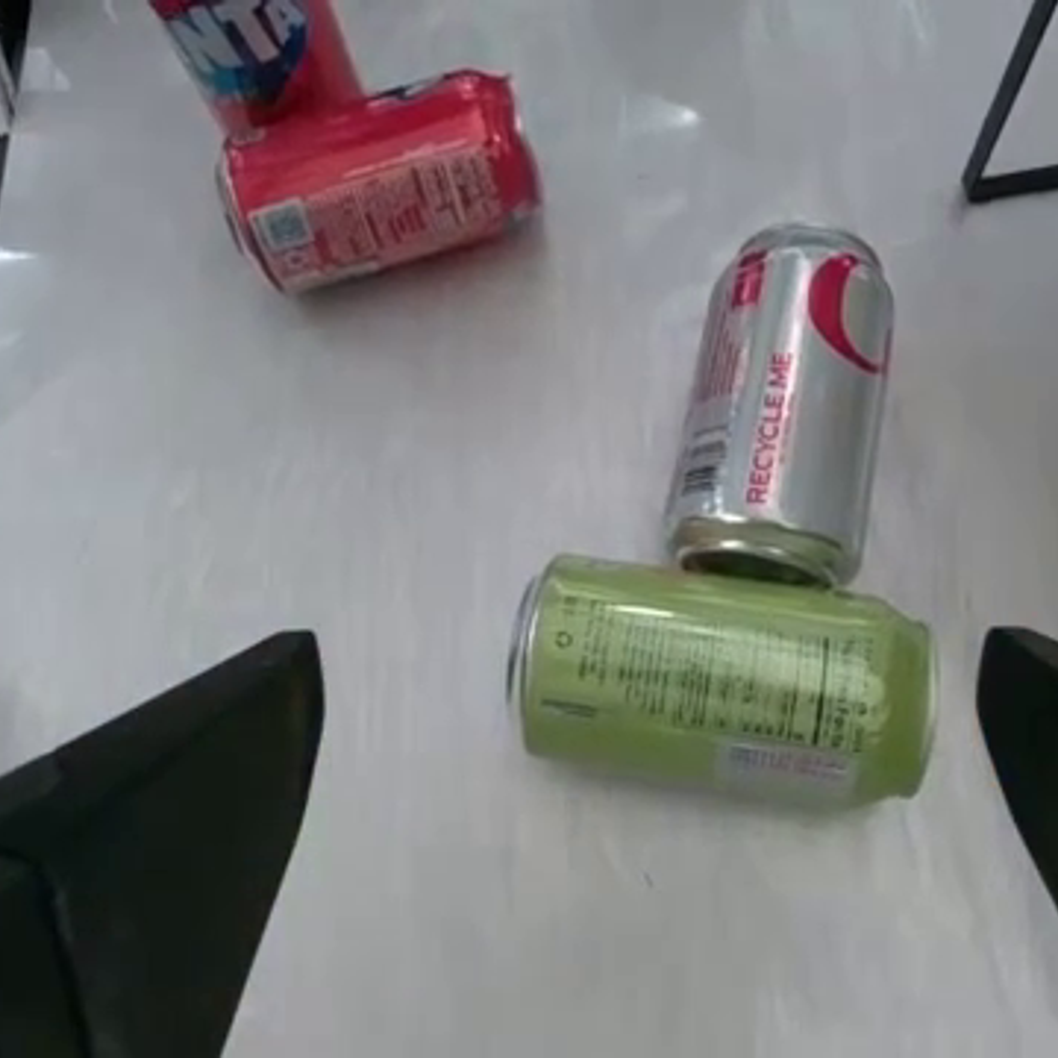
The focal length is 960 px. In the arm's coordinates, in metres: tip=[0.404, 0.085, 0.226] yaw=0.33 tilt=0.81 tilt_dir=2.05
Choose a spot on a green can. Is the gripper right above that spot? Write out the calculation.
Green can: pixel (695, 680)
Spot straight below the gripper: (704, 876)
Gap right in the image ≈ 0.002 m
Gap up in the image ≈ 0.047 m
Image right, in the arm's axes = (cos(yaw), sin(yaw)) = (cos(0.33), sin(0.33)) = (0.946, 0.324)
Image up, in the arm's axes = (-sin(yaw), cos(yaw)) = (-0.324, 0.946)
Move = gap right * image right + gap up * image up = 0.002 * (0.946, 0.324) + 0.047 * (-0.324, 0.946) = (-0.013, 0.045) m
Target = tip + move = (0.404, 0.085) + (-0.013, 0.045) = (0.391, 0.130) m
Distance to move = sqrt((-0.013)^2 + 0.045^2) = 0.047 m
Lined up (within 0.02 m)? 0.047 >= 0.02, so no
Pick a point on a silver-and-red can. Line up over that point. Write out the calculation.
Silver-and-red can: pixel (774, 483)
Spot straight below the gripper: (704, 876)
Gap right in the image ≈ 0.029 m
Gap up in the image ≈ 0.106 m
Image right, in the arm's axes = (cos(yaw), sin(yaw)) = (cos(0.33), sin(0.33)) = (0.946, 0.324)
Image up, in the arm's axes = (-sin(yaw), cos(yaw)) = (-0.324, 0.946)
Move = gap right * image right + gap up * image up = 0.029 * (0.946, 0.324) + 0.106 * (-0.324, 0.946) = (-0.007, 0.110) m
Target = tip + move = (0.404, 0.085) + (-0.007, 0.110) = (0.397, 0.195) m
Distance to move = sqrt((-0.007)^2 + 0.110^2) = 0.110 m
Lined up already (within 0.02 m)? 0.110 >= 0.02, so no
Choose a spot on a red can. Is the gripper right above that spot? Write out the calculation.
Red can: pixel (386, 180)
Spot straight below the gripper: (704, 876)
Gap right in the image ≈ -0.101 m
Gap up in the image ≈ 0.241 m
Image right, in the arm's axes = (cos(yaw), sin(yaw)) = (cos(0.33), sin(0.33)) = (0.946, 0.324)
Image up, in the arm's axes = (-sin(yaw), cos(yaw)) = (-0.324, 0.946)
Move = gap right * image right + gap up * image up = -0.101 * (0.946, 0.324) + 0.241 * (-0.324, 0.946) = (-0.174, 0.195) m
Target = tip + move = (0.404, 0.085) + (-0.174, 0.195) = (0.230, 0.280) m
Distance to move = sqrt((-0.174)^2 + 0.195^2) = 0.261 m
Lined up (within 0.02 m)? 0.261 >= 0.02, so no
